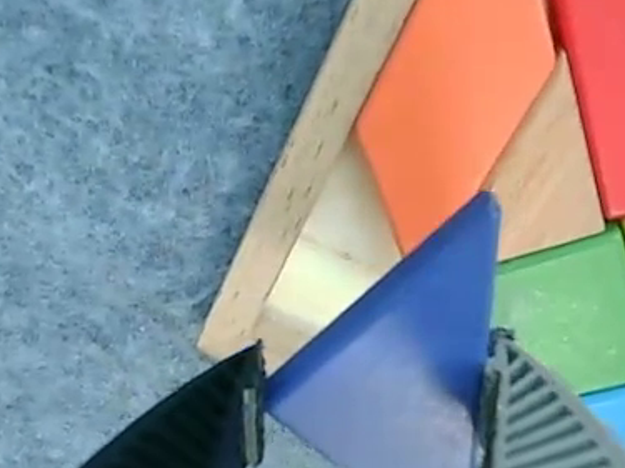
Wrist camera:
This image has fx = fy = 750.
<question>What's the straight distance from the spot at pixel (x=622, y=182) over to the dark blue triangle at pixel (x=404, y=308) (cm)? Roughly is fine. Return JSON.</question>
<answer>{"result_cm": 5}</answer>
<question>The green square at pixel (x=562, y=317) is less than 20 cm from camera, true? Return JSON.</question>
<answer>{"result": true}</answer>
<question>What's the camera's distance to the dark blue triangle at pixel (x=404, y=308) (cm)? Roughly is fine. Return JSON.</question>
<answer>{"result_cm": 12}</answer>
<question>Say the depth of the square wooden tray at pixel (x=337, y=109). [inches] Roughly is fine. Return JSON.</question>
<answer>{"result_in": 5}</answer>
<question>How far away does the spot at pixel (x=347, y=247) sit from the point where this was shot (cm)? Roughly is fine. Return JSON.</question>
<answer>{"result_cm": 15}</answer>
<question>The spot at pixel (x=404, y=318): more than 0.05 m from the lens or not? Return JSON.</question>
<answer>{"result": true}</answer>
